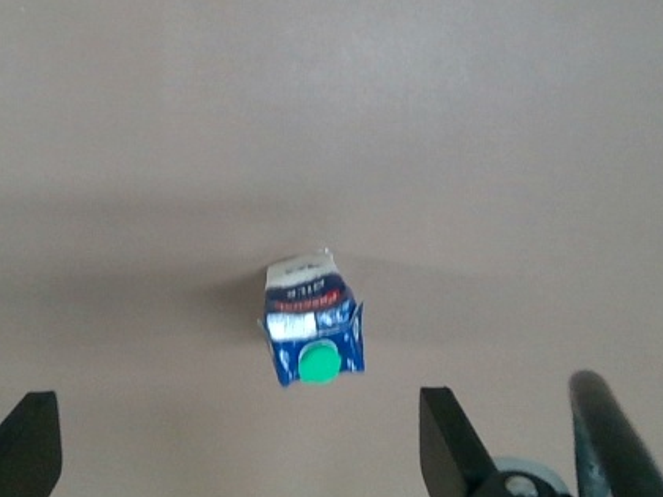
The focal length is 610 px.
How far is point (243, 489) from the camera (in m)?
0.710
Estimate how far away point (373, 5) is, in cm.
64.8
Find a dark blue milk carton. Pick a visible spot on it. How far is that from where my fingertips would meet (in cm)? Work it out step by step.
Where the fingertips would meet: at (239, 398), depth ≈ 16.4 cm
Dark blue milk carton: at (313, 319), depth ≈ 49.2 cm
Forward = object depth − fingertip depth = 49.2 − 16.4 = 32.8 cm
Right of the fingertips ≈ 3.7 cm
Down from the fingertips ≈ 5.6 cm
Distance = √(forward² + right² + down²) = √(32.8² + 3.7² + 5.6²) = 33.5 cm
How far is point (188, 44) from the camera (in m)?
0.657
